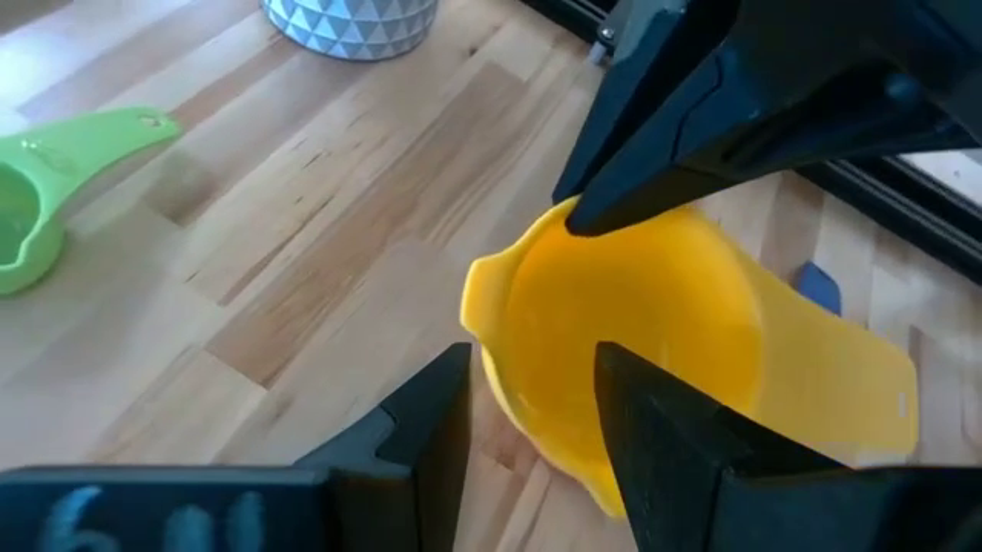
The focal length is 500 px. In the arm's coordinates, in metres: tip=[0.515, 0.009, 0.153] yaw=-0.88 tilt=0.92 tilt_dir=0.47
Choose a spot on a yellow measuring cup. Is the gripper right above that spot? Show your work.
Yellow measuring cup: at (655, 289)
Going straight down, the gripper lands at: (525, 381)
Error right in the image ≈ 0.043 m
Error up in the image ≈ 0.033 m
Image right, in the arm's axes = (cos(yaw), sin(yaw)) = (cos(-0.88), sin(-0.88)) = (0.637, -0.771)
Image up, in the arm's axes = (-sin(yaw), cos(yaw)) = (0.771, 0.637)
Move = error right * image right + error up * image up = 0.043 * (0.637, -0.771) + 0.033 * (0.771, 0.637) = (0.053, -0.012) m
Goal = tip + move = (0.515, 0.009) + (0.053, -0.012) = (0.568, -0.003) m
Distance to move = sqrt(0.053^2 + (-0.012)^2) = 0.054 m
Lined up (within 0.02 m)? 0.054 >= 0.02, so no
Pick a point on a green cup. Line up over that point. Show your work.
Green cup: at (52, 158)
Going straight down, the gripper lands at: (525, 381)
Error right in the image ≈ -0.190 m
Error up in the image ≈ 0.126 m
Image right, in the arm's axes = (cos(yaw), sin(yaw)) = (cos(-0.88), sin(-0.88)) = (0.637, -0.771)
Image up, in the arm's axes = (-sin(yaw), cos(yaw)) = (0.771, 0.637)
Move = error right * image right + error up * image up = -0.190 * (0.637, -0.771) + 0.126 * (0.771, 0.637) = (-0.024, 0.227) m
Goal = tip + move = (0.515, 0.009) + (-0.024, 0.227) = (0.491, 0.236) m
Distance to move = sqrt((-0.024)^2 + 0.227^2) = 0.228 m
Already lined up (within 0.02 m)? 0.228 >= 0.02, so no
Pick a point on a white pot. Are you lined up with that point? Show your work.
White pot: at (353, 29)
Going straight down, the gripper lands at: (525, 381)
Error right in the image ≈ -0.074 m
Error up in the image ≈ 0.268 m
Image right, in the arm's axes = (cos(yaw), sin(yaw)) = (cos(-0.88), sin(-0.88)) = (0.637, -0.771)
Image up, in the arm's axes = (-sin(yaw), cos(yaw)) = (0.771, 0.637)
Move = error right * image right + error up * image up = -0.074 * (0.637, -0.771) + 0.268 * (0.771, 0.637) = (0.159, 0.228) m
Goal = tip + move = (0.515, 0.009) + (0.159, 0.228) = (0.674, 0.237) m
Distance to move = sqrt(0.159^2 + 0.228^2) = 0.278 m
Lined up (within 0.02 m)? 0.278 >= 0.02, so no
